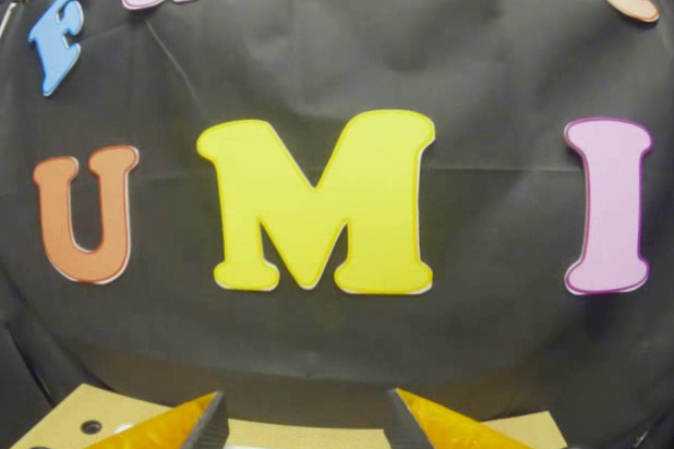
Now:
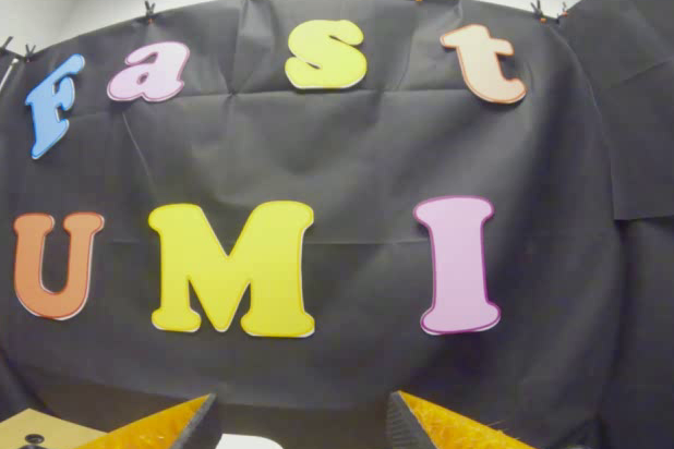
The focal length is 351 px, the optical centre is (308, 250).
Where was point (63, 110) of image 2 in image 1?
[72, 35]
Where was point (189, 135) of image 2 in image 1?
[241, 33]
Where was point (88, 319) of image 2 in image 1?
[135, 281]
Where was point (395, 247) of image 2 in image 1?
[539, 177]
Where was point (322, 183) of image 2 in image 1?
[439, 86]
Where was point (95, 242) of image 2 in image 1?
[130, 182]
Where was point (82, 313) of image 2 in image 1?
[126, 273]
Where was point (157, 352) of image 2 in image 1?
[225, 318]
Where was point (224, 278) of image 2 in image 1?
[310, 218]
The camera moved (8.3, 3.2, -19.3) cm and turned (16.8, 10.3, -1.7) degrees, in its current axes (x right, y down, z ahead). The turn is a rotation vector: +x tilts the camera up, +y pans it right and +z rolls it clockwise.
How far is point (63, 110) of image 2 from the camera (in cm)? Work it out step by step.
Same point in image 1: (72, 35)
Lens distortion: too large to triangulate
Depth by eye ≈ 74.5 cm
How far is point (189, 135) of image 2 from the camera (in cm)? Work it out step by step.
Same point in image 1: (241, 33)
Lens distortion: too large to triangulate
Depth by eye ≈ 73.0 cm
